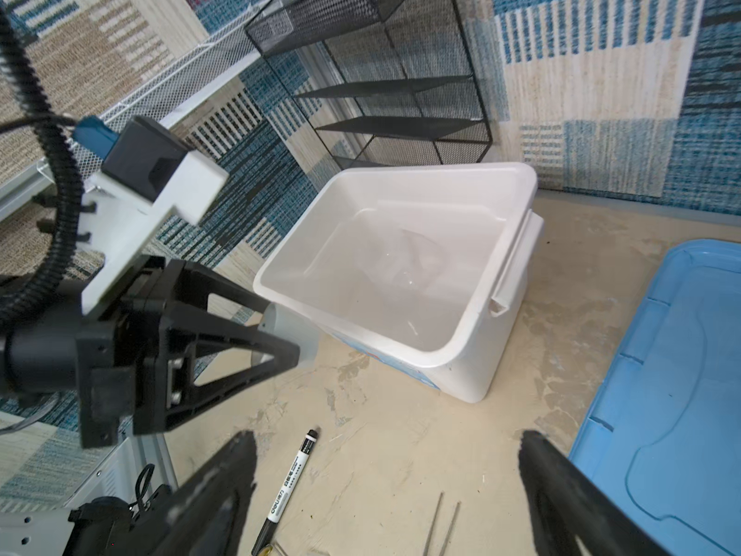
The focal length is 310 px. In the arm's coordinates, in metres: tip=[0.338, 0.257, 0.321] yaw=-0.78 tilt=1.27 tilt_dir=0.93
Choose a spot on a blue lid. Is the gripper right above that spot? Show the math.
Blue lid: at (706, 443)
Where the gripper would land: (518, 549)
Gap right in the picture ≈ 0.180 m
Gap up in the picture ≈ 0.060 m
Picture right, in the arm's axes = (cos(yaw), sin(yaw)) = (cos(-0.78), sin(-0.78)) = (0.711, -0.703)
Picture up, in the arm's axes = (-sin(yaw), cos(yaw)) = (0.703, 0.711)
Move = gap right × picture right + gap up × picture up = 0.180 × (0.711, -0.703) + 0.060 × (0.703, 0.711) = (0.170, -0.084) m
Target = tip + move = (0.338, 0.257) + (0.170, -0.084) = (0.508, 0.173) m
Length of the move = √(0.170² + (-0.084)²) = 0.190 m
Lined up (within 0.02 m)? 0.190 ≥ 0.02, so no
